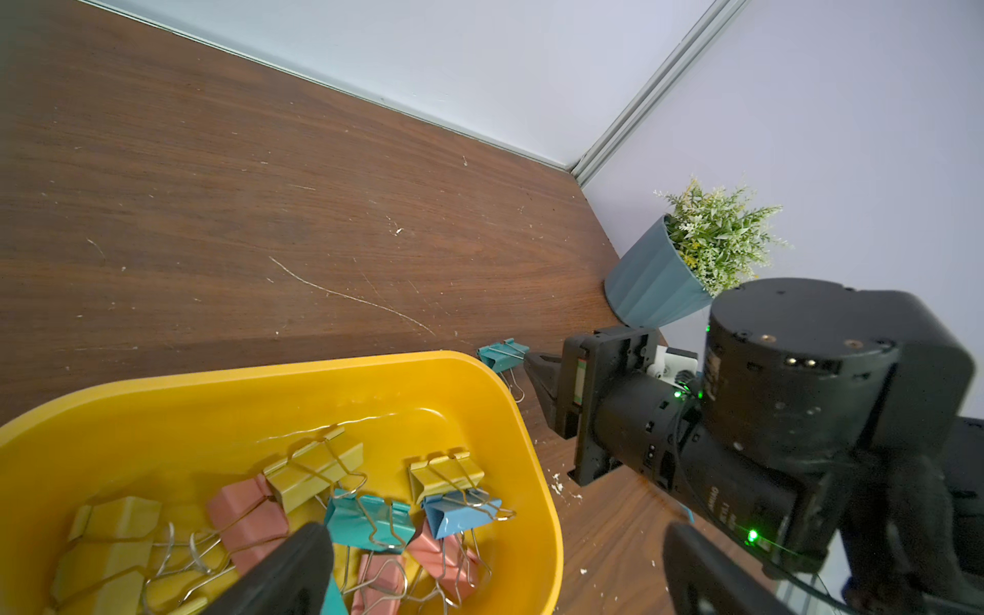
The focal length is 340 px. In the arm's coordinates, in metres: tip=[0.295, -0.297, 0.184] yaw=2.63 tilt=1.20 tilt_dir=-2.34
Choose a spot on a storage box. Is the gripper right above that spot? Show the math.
Storage box: pixel (319, 367)
Spot straight below the gripper: (339, 574)
Gap right in the image: about -0.050 m
Gap up in the image: about 0.082 m
Image right, in the arm's axes = (cos(yaw), sin(yaw)) = (cos(2.63), sin(2.63)) = (-0.872, 0.490)
Image up, in the arm's axes = (-sin(yaw), cos(yaw)) = (-0.490, -0.872)
Move = gap right * image right + gap up * image up = -0.050 * (-0.872, 0.490) + 0.082 * (-0.490, -0.872) = (0.003, -0.096) m
Target = tip + move = (0.295, -0.297) + (0.003, -0.096) = (0.298, -0.393) m
Length of the move = sqrt(0.003^2 + (-0.096)^2) = 0.096 m
Lined up (within 0.02 m)? 0.096 >= 0.02, so no
